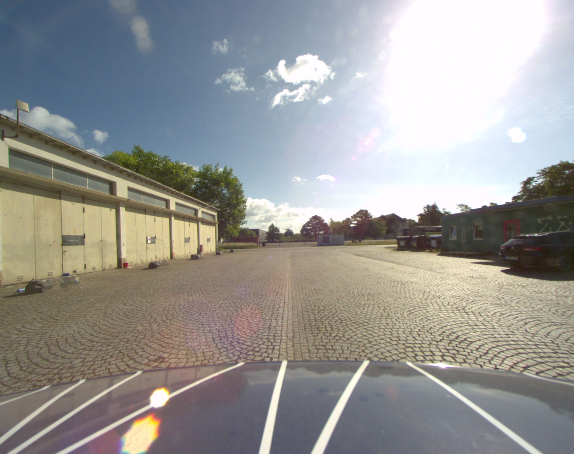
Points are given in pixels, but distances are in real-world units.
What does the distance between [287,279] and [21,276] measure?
9715mm

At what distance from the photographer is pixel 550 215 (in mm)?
12541

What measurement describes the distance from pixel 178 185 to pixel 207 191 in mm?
4467

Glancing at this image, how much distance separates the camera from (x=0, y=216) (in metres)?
8.04

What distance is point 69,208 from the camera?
10.6m

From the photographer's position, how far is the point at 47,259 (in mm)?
9476

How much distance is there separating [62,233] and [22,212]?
1.66 m

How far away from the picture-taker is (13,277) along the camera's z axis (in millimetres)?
8256

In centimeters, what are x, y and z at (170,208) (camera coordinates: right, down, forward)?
(-934, -145, 1931)

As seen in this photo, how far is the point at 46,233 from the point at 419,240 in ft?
85.3

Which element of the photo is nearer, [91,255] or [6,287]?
[6,287]

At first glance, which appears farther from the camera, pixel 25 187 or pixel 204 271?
pixel 204 271

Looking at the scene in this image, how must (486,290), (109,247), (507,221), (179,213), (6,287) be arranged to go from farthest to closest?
(179,213)
(507,221)
(109,247)
(6,287)
(486,290)

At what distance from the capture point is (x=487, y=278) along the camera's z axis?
9113 millimetres

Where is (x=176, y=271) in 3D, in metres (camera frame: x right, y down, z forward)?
(-5.87, 2.37, 12.62)

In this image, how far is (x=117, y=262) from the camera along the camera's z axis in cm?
1324

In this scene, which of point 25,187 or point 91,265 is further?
point 91,265

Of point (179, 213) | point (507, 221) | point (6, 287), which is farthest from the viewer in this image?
point (179, 213)

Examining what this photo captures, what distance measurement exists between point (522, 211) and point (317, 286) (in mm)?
13032

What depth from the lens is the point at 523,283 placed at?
318 inches

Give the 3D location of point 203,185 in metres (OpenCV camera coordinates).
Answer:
(-11.05, -5.43, 32.08)

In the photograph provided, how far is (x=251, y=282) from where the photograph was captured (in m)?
9.36

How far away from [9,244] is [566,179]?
48646 mm
